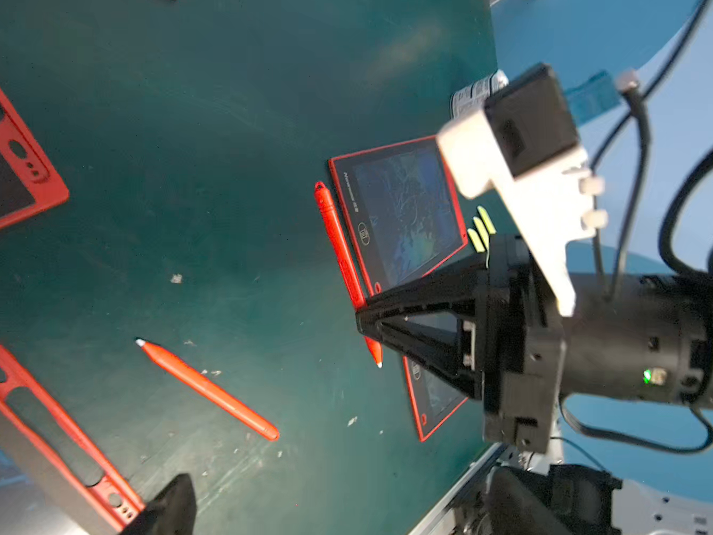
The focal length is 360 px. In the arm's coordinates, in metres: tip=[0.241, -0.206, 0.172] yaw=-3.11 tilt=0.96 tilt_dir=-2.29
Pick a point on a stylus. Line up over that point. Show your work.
Stylus: pixel (159, 354)
Going straight down, the gripper lands at: (152, 408)
Gap right in the picture ≈ 0.002 m
Gap up in the picture ≈ 0.028 m
Picture right, in the arm's axes = (cos(yaw), sin(yaw)) = (cos(-3.11), sin(-3.11)) = (-1.000, -0.032)
Picture up, in the arm's axes = (-sin(yaw), cos(yaw)) = (0.032, -1.000)
Move = gap right * picture right + gap up * picture up = 0.002 * (-1.000, -0.032) + 0.028 * (0.032, -1.000) = (-0.001, -0.028) m
New position = tip + move = (0.241, -0.206) + (-0.001, -0.028) = (0.240, -0.234) m
Distance to move = sqrt((-0.001)^2 + (-0.028)^2) = 0.028 m
Lined up to begin with (within 0.02 m)? 0.028 >= 0.02, so no
